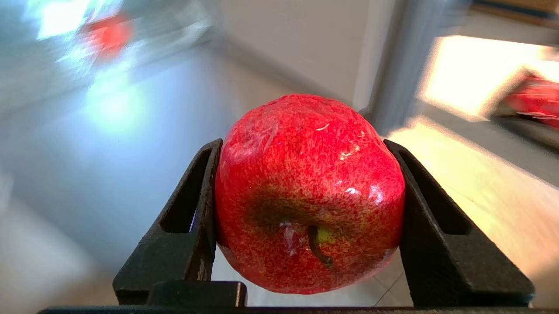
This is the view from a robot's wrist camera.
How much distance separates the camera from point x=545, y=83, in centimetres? 47.2 centimetres
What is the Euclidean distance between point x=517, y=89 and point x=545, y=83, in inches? 2.1 inches
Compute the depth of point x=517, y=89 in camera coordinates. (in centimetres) 46.3 centimetres
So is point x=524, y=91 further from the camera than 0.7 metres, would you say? Nope
